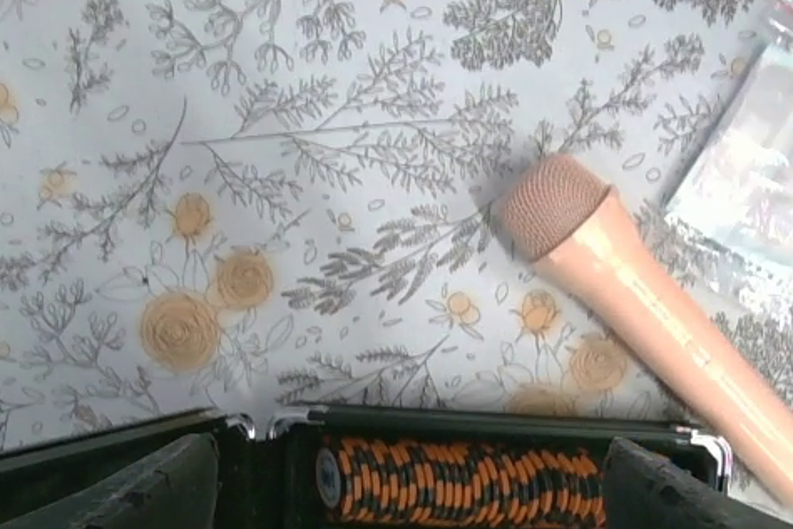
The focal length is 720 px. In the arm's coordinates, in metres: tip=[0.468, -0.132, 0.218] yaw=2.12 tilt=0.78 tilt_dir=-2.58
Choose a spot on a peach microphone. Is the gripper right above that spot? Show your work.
Peach microphone: at (571, 226)
Going straight down, the gripper lands at: (412, 360)
Error right in the picture ≈ 0.065 m
Error up in the picture ≈ 0.061 m
Picture right, in the arm's axes = (cos(yaw), sin(yaw)) = (cos(2.12), sin(2.12)) = (-0.522, 0.853)
Picture up, in the arm's axes = (-sin(yaw), cos(yaw)) = (-0.853, -0.522)
Move = error right × picture right + error up × picture up = 0.065 × (-0.522, 0.853) + 0.061 × (-0.853, -0.522) = (-0.086, 0.024) m
Target = tip + move = (0.468, -0.132) + (-0.086, 0.024) = (0.382, -0.108) m
Length of the move = √((-0.086)² + 0.024²) = 0.089 m
Lined up (within 0.02 m)? 0.089 ≥ 0.02, so no
